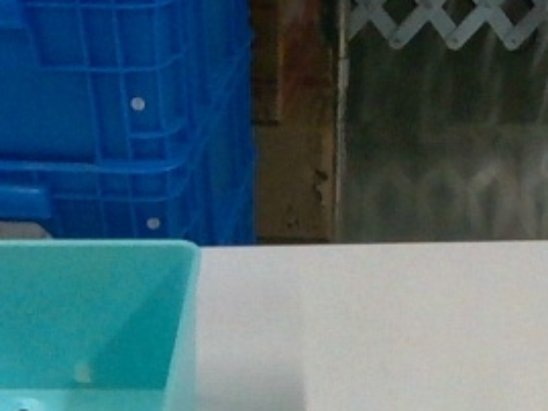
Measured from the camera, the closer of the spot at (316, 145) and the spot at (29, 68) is the spot at (29, 68).
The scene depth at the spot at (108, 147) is 67.5 centimetres.
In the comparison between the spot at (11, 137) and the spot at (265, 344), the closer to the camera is the spot at (265, 344).
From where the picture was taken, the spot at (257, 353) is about 52.9 centimetres away.
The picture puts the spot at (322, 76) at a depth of 124.7 centimetres.
